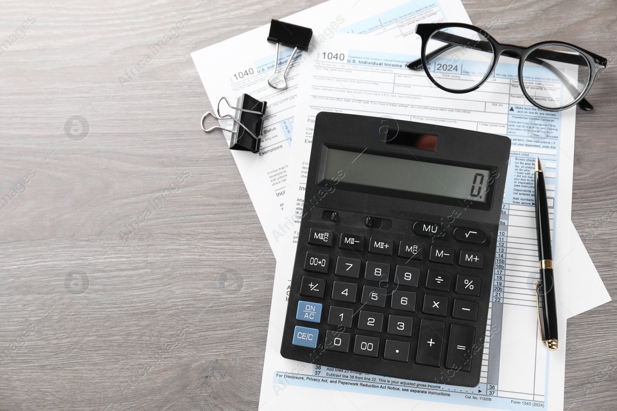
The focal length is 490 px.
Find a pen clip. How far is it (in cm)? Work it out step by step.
Pixel: (539, 316)
Edges: (536, 280), (543, 341)
Apparent span = sqrt((543 - 536)**2 + (341 - 280)**2) = 61 px
True span ~ 4.5 cm
Depth = focal length * true span / apparent span = 490 * 4.5 / 61 = 36.1 cm
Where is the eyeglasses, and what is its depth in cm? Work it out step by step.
Pixel: (483, 52)
Edges: (422, 49), (592, 80)
Apparent span = sqrt((592 - 422)**2 + (80 - 49)**2) = 173 px
True span ~ 13.8 cm
Depth = focal length * true span / apparent span = 490 * 13.8 / 173 = 39.1 cm
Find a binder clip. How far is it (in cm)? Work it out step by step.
Pixel: (289, 41)
Edges: (276, 88), (292, 24)
Apparent span = sqrt((292 - 276)**2 + (88 - 24)**2) = 66 px
True span ~ 5.3 cm
Depth = focal length * true span / apparent span = 490 * 5.3 / 66 = 39.3 cm
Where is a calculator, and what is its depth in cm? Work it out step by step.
Pixel: (395, 248)
Edges: (379, 374), (414, 123)
Apparent span = sqrt((414 - 379)**2 + (374 - 123)**2) = 253 px
True span ~ 17.4 cm
Depth = focal length * true span / apparent span = 490 * 17.4 / 253 = 33.7 cm
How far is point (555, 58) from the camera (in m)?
0.387
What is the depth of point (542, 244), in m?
0.358
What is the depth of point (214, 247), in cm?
37.7
